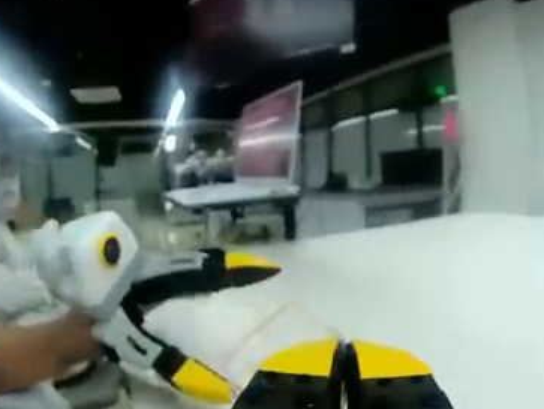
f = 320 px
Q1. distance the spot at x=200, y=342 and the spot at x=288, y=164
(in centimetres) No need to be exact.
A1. 48 cm

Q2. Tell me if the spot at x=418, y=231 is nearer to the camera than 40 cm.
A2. no

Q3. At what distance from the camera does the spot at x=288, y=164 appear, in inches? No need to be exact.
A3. 28 in

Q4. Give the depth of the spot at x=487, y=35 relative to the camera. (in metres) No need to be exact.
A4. 2.31 m

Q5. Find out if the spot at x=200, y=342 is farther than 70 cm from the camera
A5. no

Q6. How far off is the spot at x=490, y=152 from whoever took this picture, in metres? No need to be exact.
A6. 2.46 m

